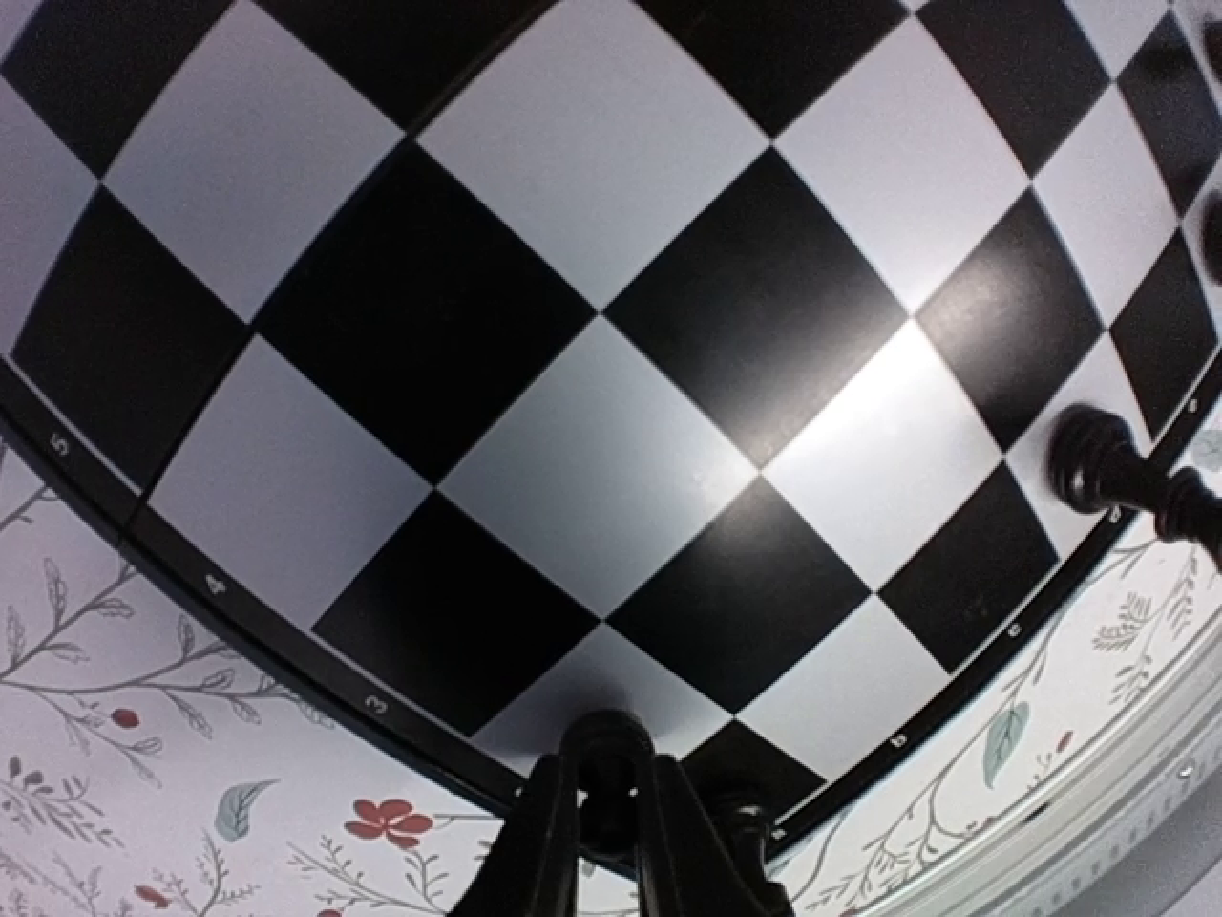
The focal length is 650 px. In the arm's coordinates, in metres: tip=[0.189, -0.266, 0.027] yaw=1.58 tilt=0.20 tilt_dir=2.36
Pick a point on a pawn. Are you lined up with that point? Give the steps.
Pawn: at (1096, 469)
Going straight down, the gripper lands at: (607, 779)
Error right in the picture: about 0.082 m
Error up in the picture: about 0.047 m
Picture right, in the arm's axes = (cos(yaw), sin(yaw)) = (cos(1.58), sin(1.58)) = (-0.009, 1.000)
Picture up, in the arm's axes = (-sin(yaw), cos(yaw)) = (-1.000, -0.009)
Move = error right * picture right + error up * picture up = 0.082 * (-0.009, 1.000) + 0.047 * (-1.000, -0.009) = (-0.048, 0.082) m
Target = tip + move = (0.189, -0.266) + (-0.048, 0.082) = (0.141, -0.184) m
Length of the move = sqrt((-0.048)^2 + 0.082^2) = 0.095 m
Lined up (within 0.02 m)? 0.095 >= 0.02, so no
